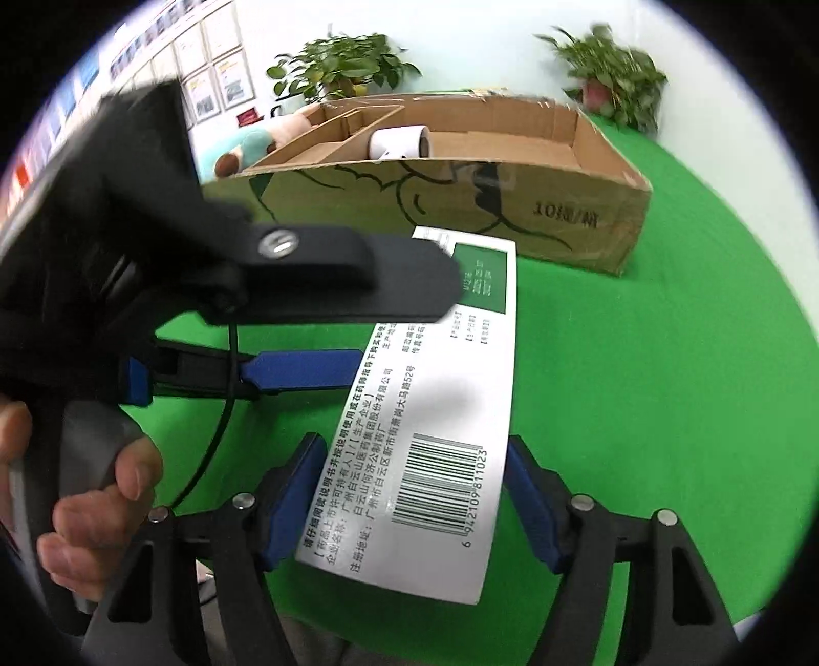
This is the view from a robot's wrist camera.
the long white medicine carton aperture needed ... 6 cm
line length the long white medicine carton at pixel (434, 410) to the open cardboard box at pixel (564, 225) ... 15 cm
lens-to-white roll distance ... 25 cm
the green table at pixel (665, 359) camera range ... 15 cm
